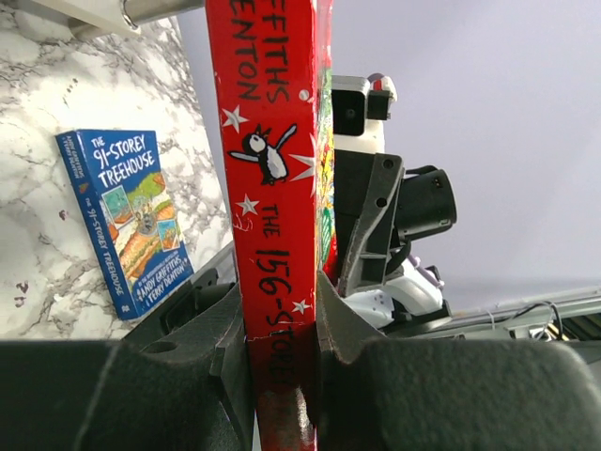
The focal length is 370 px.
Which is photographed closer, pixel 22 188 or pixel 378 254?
pixel 378 254

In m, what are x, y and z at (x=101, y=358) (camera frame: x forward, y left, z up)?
(0.033, 0.018, -0.012)

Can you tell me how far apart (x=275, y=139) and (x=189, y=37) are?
31.53 inches

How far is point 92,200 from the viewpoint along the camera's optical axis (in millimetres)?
358

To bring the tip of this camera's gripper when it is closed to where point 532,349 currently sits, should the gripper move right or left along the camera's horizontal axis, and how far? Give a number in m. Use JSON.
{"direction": "right", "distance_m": 0.029}

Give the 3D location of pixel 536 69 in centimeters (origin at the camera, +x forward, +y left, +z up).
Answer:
(68.4, -43.8, 30.3)

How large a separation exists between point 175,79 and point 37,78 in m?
0.340

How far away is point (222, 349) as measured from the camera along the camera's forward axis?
0.237ft

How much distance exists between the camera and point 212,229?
2.298ft

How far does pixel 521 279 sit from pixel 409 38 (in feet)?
1.855

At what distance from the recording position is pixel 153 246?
435 mm

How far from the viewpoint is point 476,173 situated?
2.476 feet

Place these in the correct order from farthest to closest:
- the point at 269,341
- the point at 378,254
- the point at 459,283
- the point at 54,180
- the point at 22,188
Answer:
the point at 459,283 > the point at 54,180 > the point at 22,188 > the point at 378,254 > the point at 269,341

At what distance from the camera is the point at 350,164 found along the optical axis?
291 millimetres

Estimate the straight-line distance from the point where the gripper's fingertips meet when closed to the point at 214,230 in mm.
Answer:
580

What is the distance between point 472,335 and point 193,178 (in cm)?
67.8

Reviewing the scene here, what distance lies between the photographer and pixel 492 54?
2.254 feet

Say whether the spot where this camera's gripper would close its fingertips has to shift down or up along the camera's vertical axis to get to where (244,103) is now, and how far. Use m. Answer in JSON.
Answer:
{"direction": "up", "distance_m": 0.043}

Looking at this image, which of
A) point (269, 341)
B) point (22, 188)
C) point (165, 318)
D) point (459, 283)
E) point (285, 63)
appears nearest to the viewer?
point (285, 63)

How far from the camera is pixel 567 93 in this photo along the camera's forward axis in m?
0.690

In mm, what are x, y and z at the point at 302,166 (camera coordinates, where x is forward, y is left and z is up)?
(76, 0, 13)

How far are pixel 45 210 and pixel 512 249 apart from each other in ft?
2.726

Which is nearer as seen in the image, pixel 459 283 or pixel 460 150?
pixel 460 150

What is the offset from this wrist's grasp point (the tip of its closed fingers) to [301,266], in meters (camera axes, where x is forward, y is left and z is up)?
(-0.063, -0.006, 0.010)

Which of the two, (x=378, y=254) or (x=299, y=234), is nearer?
(x=299, y=234)

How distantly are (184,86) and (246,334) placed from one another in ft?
2.326

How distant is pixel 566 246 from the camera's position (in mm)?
779
